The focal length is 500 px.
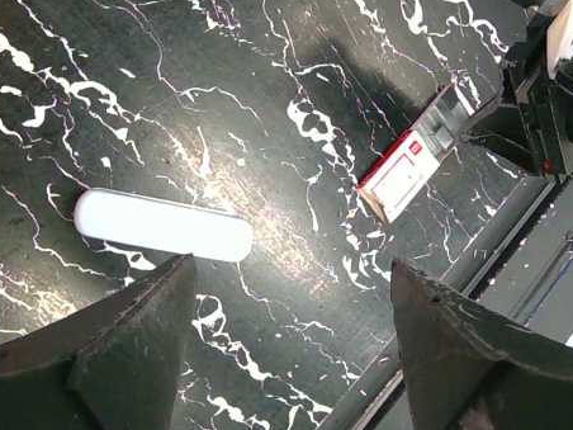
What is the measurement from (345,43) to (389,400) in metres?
0.297

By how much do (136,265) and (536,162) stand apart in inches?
11.09

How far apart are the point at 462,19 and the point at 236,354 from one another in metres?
0.333

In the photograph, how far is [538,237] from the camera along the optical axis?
46.8 centimetres

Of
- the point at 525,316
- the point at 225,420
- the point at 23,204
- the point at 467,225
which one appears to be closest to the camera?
the point at 23,204

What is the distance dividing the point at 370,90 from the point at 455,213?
0.438 ft

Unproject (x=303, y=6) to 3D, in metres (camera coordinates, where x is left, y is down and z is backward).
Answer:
(-0.013, -0.154, -0.362)

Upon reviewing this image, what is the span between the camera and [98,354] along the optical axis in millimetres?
81

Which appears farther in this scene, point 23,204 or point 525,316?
point 525,316

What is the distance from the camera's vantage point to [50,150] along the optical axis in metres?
0.309

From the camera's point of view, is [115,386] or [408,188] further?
[408,188]

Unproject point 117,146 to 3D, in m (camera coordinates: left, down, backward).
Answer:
(0.110, -0.045, -0.323)

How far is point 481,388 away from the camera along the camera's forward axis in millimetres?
79

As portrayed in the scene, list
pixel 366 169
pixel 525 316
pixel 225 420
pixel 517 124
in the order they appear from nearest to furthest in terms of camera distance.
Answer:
pixel 517 124, pixel 225 420, pixel 366 169, pixel 525 316

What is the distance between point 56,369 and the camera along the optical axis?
68mm

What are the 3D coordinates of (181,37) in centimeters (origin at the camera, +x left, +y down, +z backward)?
(7.1, -12.0, -33.2)

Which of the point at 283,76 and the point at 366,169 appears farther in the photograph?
the point at 366,169

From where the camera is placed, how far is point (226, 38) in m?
0.343

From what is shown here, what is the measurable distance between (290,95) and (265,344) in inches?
7.34

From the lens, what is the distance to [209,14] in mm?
337

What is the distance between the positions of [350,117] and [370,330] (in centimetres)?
17.4

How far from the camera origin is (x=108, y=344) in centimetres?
8.5

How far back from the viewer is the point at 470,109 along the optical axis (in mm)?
414
